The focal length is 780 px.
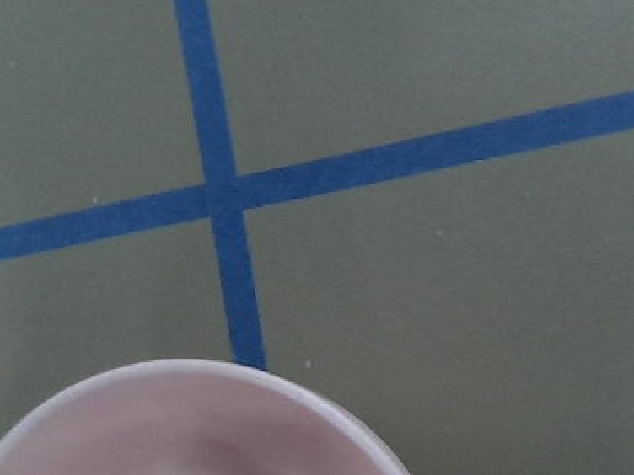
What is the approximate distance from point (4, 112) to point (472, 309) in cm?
15.7

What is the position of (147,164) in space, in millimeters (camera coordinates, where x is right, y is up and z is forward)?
(-50, 22, 241)

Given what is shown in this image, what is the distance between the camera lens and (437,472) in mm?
210

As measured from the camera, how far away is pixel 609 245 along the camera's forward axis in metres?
0.203

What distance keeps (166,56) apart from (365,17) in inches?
2.41

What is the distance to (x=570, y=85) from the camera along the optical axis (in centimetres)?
20.9

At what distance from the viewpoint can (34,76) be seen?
9.98 inches

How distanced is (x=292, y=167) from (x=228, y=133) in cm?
2.2

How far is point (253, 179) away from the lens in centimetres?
23.2

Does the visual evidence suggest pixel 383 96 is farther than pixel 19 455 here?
Yes

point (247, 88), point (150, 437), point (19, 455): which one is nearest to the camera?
point (19, 455)

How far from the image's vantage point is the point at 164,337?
0.770ft

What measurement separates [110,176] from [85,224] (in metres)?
0.017

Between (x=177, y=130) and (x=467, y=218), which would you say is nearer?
(x=467, y=218)

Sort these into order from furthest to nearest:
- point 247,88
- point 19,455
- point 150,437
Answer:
1. point 247,88
2. point 150,437
3. point 19,455

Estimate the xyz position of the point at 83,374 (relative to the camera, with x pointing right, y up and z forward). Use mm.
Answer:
(-70, -42, 241)

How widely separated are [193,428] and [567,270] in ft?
0.363

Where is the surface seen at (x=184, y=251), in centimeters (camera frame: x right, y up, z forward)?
(-3.9, -0.4, 23.5)

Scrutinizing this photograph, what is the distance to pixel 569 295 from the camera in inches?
8.05

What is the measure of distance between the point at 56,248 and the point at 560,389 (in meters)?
0.155

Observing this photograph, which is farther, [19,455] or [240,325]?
[240,325]

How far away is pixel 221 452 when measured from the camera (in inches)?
8.51

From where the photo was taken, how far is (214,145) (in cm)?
23.6
